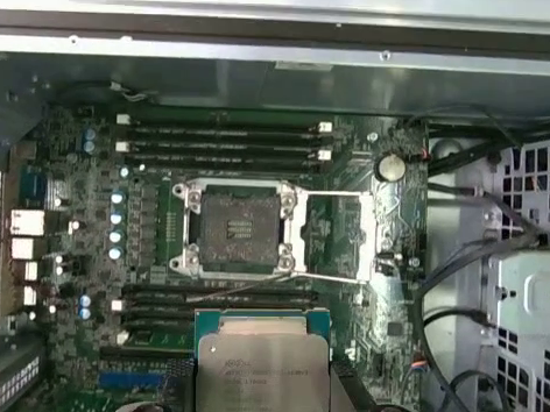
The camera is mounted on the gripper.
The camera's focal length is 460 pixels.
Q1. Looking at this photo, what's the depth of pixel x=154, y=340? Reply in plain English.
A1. Its depth is about 0.341 m.

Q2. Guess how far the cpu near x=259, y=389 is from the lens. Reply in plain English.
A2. The depth is 0.151 m.

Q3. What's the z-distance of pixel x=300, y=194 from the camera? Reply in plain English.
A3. The camera is 0.344 m from pixel x=300, y=194.

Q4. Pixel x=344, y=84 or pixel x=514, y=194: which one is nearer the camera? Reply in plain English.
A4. pixel x=344, y=84

